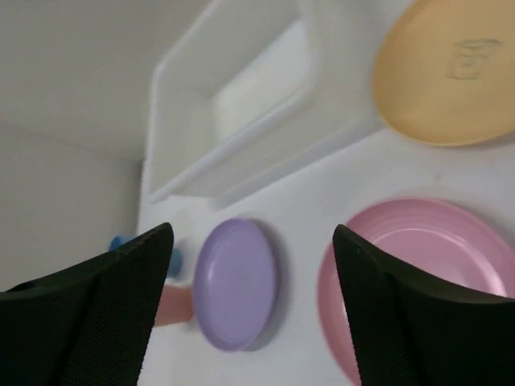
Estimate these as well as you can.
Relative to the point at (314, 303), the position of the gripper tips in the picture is higher.
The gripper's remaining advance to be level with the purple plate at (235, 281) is 13 centimeters.
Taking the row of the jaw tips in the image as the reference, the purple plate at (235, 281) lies below it.
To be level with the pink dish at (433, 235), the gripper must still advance 8 centimeters.
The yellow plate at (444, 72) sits 31 centimeters from the gripper's fingertips.
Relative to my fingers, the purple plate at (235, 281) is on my left.
